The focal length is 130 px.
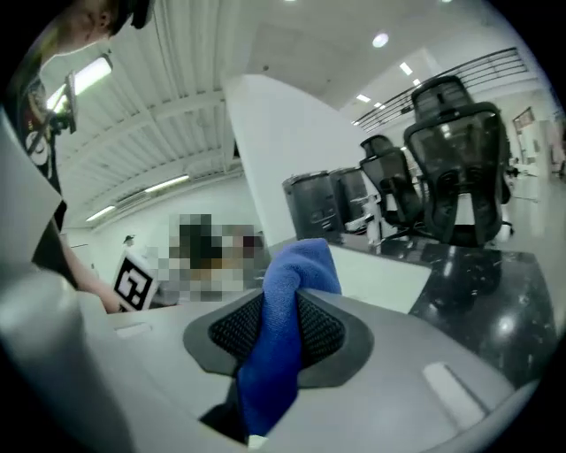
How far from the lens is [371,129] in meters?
3.705

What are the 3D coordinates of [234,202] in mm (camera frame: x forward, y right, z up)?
(3912, -1445, 673)

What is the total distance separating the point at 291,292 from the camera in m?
0.095

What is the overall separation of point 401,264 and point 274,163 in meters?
1.155

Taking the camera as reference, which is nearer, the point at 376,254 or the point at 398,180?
the point at 376,254

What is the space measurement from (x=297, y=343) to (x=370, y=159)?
130.8 centimetres

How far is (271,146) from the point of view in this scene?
1.136m

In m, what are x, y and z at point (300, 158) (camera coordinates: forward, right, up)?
(1.835, 0.263, 0.960)

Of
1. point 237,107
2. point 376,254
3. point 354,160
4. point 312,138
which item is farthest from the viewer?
point 354,160

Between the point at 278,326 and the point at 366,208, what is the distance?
1.429ft

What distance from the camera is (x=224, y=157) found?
286.9 cm

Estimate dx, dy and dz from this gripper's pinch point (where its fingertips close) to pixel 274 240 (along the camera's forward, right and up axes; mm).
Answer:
(1033, -59, -84)

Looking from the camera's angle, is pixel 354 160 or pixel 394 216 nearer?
pixel 394 216

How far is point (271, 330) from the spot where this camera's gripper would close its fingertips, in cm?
3.5

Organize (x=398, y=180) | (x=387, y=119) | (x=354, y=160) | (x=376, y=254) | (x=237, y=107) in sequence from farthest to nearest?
(x=387, y=119)
(x=354, y=160)
(x=237, y=107)
(x=398, y=180)
(x=376, y=254)

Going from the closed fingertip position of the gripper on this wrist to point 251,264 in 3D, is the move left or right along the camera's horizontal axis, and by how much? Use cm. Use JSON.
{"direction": "left", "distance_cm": 13.6}

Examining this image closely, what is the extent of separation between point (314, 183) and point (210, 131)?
2165 mm

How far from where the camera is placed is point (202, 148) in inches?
93.40

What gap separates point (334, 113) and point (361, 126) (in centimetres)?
287.0

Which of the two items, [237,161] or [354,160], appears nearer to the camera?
[354,160]

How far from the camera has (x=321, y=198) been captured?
144.3 centimetres

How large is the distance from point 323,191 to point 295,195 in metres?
0.323

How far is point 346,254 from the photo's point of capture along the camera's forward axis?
484mm

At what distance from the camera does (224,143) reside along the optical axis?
90.70 inches

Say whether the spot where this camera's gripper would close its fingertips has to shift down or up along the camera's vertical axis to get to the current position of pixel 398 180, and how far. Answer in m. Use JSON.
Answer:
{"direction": "up", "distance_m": 0.413}

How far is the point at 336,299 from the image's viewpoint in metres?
0.077

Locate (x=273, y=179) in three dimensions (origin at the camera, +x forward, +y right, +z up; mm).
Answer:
(1142, -75, 398)
